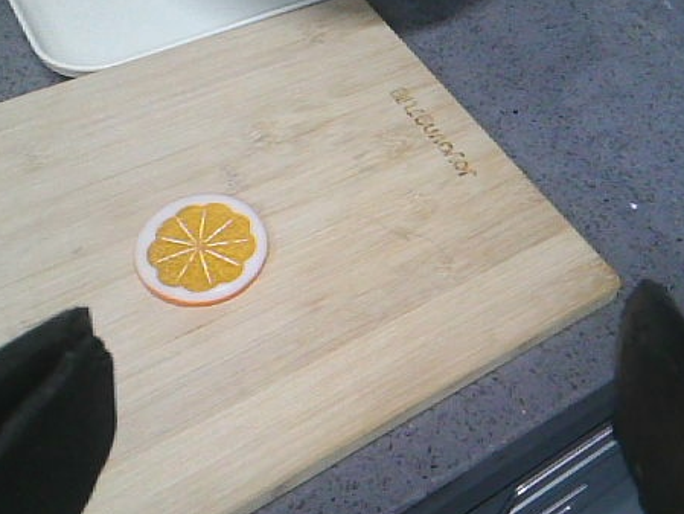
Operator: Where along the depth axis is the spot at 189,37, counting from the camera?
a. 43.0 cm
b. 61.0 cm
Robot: a. 43.0 cm
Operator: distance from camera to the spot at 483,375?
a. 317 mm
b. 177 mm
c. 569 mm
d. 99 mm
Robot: a. 317 mm
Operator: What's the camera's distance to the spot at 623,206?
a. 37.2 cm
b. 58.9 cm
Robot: a. 37.2 cm
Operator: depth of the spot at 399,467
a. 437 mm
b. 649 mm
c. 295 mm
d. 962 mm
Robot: c. 295 mm
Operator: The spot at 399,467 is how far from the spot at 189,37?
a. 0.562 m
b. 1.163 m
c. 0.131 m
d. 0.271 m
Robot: d. 0.271 m
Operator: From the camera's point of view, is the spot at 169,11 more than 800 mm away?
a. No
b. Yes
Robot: a. No
